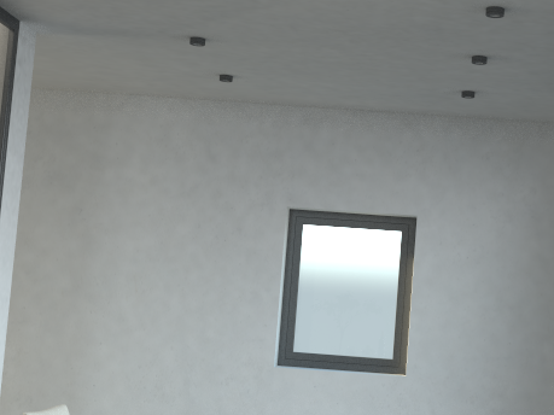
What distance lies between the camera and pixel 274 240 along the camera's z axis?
7.38 meters

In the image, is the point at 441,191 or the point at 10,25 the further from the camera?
the point at 441,191

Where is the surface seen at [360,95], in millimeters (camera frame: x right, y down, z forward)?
(536, -717, 6860)

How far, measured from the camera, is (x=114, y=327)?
7455 mm

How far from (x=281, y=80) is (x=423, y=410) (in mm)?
2425

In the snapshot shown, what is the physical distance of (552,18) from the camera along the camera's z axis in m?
4.67

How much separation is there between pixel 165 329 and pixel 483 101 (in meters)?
2.65

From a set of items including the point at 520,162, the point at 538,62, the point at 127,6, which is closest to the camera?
the point at 127,6

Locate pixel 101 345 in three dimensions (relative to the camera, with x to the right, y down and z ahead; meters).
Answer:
(-1.19, 0.95, 7.45)

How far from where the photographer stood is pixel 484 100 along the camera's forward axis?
6.65 m

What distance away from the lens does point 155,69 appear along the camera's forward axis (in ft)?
21.7

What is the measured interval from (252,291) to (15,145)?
2223 millimetres

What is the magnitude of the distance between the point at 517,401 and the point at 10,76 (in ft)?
12.7

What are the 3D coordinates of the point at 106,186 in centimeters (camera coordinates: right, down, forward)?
(-117, -15, 755)

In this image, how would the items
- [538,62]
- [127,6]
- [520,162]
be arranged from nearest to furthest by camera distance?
1. [127,6]
2. [538,62]
3. [520,162]

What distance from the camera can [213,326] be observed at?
7381mm

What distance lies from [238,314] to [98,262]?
1.03 meters

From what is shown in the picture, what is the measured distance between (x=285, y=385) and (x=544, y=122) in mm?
2524

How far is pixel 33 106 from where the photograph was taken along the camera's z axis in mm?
7659

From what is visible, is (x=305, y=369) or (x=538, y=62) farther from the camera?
(x=305, y=369)

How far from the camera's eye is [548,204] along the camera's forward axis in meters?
7.19

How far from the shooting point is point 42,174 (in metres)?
7.61

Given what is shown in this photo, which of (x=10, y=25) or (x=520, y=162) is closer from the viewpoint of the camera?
(x=10, y=25)
